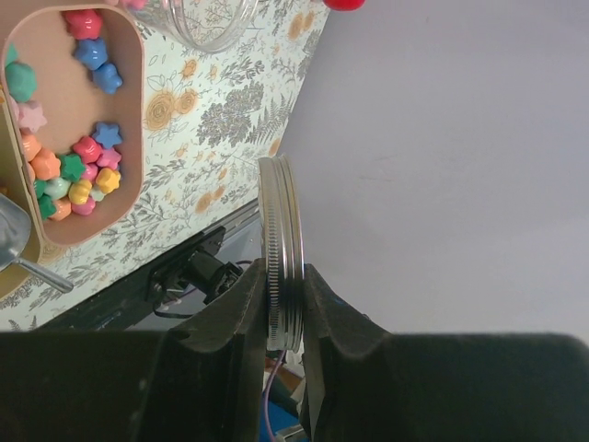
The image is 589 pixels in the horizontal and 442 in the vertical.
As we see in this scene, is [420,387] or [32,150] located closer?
[420,387]

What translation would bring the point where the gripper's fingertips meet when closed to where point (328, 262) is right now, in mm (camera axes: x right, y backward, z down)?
(99, -722, 75)

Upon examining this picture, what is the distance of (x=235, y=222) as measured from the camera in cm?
75.9

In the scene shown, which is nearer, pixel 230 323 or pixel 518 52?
pixel 230 323

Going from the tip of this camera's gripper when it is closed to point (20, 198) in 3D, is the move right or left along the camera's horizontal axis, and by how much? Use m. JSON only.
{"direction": "left", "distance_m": 0.181}

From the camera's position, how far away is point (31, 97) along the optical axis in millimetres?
248

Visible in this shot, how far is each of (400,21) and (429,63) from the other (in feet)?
0.282

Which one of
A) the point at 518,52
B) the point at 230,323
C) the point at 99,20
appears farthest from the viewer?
the point at 518,52

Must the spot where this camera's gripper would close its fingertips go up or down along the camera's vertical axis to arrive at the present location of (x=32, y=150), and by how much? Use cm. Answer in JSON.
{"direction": "up", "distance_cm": 7.1}

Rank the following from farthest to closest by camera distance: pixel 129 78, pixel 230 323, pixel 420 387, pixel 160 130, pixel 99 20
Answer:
pixel 160 130, pixel 129 78, pixel 99 20, pixel 230 323, pixel 420 387

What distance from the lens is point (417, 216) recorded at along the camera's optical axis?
2.414ft

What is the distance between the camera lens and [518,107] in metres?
0.593

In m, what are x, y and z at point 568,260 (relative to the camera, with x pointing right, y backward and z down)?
(0.512, -0.649, 0.065)

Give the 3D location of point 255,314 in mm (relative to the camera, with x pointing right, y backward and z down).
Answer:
(-8, -89, 22)

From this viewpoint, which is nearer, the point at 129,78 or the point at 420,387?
the point at 420,387

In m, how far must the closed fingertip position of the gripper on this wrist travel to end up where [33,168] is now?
0.228

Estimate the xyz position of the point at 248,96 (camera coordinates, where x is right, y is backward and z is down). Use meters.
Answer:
(-0.056, -0.526, -0.187)

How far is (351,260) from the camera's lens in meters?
0.841

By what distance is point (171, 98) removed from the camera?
0.383 metres

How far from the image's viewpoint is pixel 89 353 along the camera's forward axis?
1.28 inches

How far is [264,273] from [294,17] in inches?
20.01

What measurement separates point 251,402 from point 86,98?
0.296 metres

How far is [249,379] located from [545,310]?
826mm

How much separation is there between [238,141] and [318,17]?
0.246 m

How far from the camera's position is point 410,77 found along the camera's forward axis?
642 millimetres

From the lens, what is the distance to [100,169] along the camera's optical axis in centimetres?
32.7

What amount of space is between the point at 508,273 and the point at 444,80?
15.41 inches
